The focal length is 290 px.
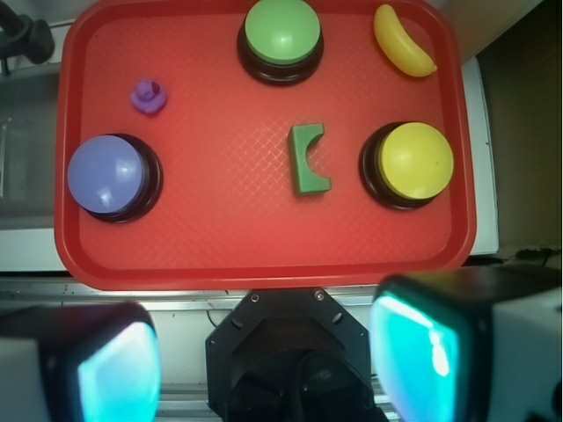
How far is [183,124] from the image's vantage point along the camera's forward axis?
0.289m

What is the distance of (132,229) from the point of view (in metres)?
0.281

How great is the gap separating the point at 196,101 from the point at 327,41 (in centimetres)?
15.2

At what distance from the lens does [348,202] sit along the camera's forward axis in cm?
29.1

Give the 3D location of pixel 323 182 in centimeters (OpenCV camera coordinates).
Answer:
(5.2, -3.1, 27.1)

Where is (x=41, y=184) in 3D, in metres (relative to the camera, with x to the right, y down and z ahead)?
(-0.244, -0.034, 0.299)

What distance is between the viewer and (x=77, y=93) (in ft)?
0.919

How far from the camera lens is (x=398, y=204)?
279 mm

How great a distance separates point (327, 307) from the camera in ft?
0.903

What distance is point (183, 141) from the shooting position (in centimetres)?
28.8

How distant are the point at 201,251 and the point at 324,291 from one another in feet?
0.409

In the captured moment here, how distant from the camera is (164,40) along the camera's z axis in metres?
0.292

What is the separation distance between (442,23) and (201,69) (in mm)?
266

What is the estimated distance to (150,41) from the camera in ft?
0.957

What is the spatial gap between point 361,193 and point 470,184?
111 mm

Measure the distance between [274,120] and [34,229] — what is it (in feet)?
0.915

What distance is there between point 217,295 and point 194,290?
0.027 m

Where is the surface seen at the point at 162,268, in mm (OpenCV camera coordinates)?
(-103, 52, 281)
